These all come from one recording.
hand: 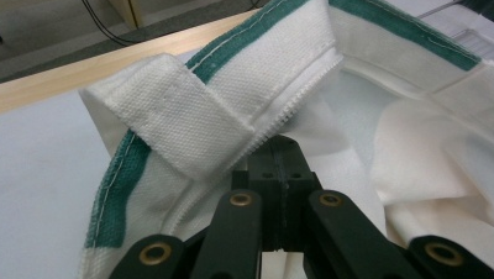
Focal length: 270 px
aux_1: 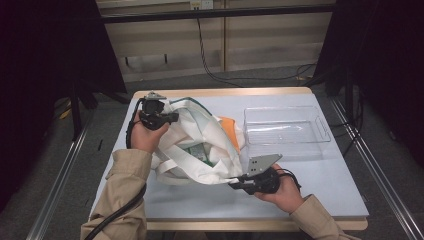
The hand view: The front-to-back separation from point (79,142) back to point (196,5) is 1268 mm.
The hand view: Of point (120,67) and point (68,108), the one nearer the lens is point (68,108).
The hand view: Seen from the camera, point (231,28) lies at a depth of 407 mm.
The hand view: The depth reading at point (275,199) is 81 mm.
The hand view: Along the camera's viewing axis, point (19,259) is 203 mm out.
